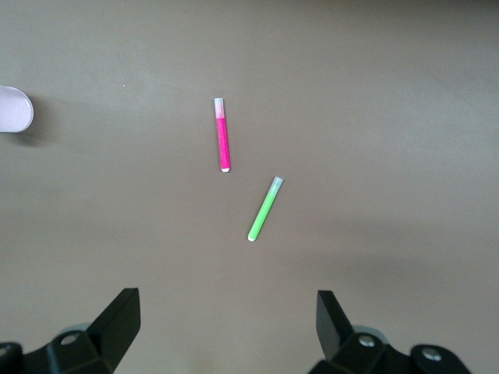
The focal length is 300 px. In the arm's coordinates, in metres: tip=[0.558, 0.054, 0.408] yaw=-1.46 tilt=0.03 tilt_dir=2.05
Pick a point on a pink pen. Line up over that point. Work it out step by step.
Pink pen: pixel (219, 101)
Spot straight below the gripper: (250, 192)
Error right in the image: about -0.052 m
Error up in the image: about 0.166 m
Image right, in the arm's axes = (cos(yaw), sin(yaw)) = (cos(-1.46), sin(-1.46)) = (0.111, -0.994)
Image up, in the arm's axes = (-sin(yaw), cos(yaw)) = (0.994, 0.111)
Move = error right * image right + error up * image up = -0.052 * (0.111, -0.994) + 0.166 * (0.994, 0.111) = (0.159, 0.070) m
Goal = tip + move = (0.558, 0.054) + (0.159, 0.070) = (0.717, 0.124) m
Distance to move = sqrt(0.159^2 + 0.070^2) = 0.174 m
Lined up before moving (within 0.02 m)? 0.174 >= 0.02, so no
